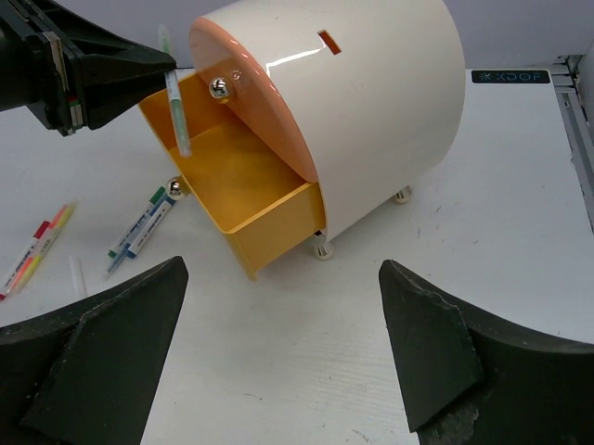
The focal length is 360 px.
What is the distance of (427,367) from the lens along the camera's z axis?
9.9 cm

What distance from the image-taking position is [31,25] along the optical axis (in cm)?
23.5

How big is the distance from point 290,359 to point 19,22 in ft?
1.150

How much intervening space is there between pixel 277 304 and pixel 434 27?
1.020ft

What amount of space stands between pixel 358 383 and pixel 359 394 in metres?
0.010

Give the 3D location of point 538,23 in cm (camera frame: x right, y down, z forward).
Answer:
(37.0, -31.4, 55.1)

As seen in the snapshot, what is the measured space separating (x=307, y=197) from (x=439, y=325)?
0.675 ft

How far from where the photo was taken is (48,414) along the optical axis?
68mm

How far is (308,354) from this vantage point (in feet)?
1.248

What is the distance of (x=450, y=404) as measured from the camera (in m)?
0.085

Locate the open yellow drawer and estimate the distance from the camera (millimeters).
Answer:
(274, 227), 292 millimeters

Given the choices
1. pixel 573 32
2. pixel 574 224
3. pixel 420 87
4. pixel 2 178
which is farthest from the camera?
pixel 2 178

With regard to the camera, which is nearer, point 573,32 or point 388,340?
point 388,340

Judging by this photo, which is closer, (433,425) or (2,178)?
(433,425)

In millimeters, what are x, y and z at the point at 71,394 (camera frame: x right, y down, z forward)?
(-47, 34, 74)

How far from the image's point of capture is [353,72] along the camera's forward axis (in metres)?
0.265

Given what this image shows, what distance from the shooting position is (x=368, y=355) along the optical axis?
371 millimetres

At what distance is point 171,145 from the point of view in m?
0.406
